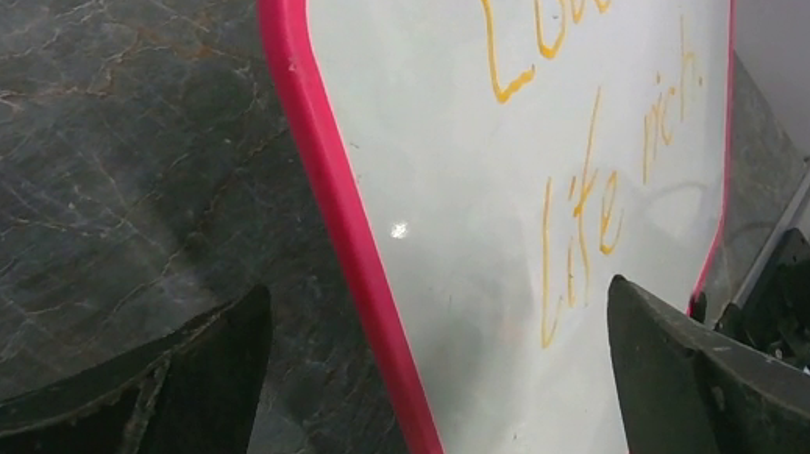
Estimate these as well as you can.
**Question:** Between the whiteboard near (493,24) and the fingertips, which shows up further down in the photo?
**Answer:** the fingertips

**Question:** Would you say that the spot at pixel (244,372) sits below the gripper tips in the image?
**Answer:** yes

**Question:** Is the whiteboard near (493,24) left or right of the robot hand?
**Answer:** right

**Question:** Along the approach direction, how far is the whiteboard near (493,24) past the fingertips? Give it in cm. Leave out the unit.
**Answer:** 4.3

